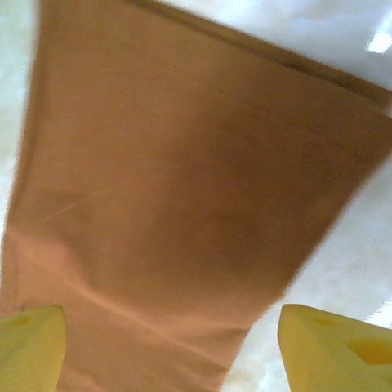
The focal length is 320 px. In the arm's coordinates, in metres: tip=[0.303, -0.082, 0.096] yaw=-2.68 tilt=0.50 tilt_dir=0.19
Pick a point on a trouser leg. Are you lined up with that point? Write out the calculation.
Trouser leg: at (187, 188)
Going straight down, the gripper lands at: (246, 223)
Offset right in the picture ≈ -0.034 m
Offset up in the picture ≈ 0.014 m
Picture right, in the arm's axes = (cos(yaw), sin(yaw)) = (cos(-2.68), sin(-2.68)) = (-0.895, -0.445)
Picture up, in the arm's axes = (-sin(yaw), cos(yaw)) = (0.445, -0.895)
Move = offset right * picture right + offset up * picture up = -0.034 * (-0.895, -0.445) + 0.014 * (0.445, -0.895) = (0.037, 0.003) m
New position = tip + move = (0.303, -0.082) + (0.037, 0.003) = (0.340, -0.079) m
Distance to move = sqrt(0.037^2 + 0.003^2) = 0.037 m
Lined up (within 0.02 m)? 0.037 >= 0.02, so no
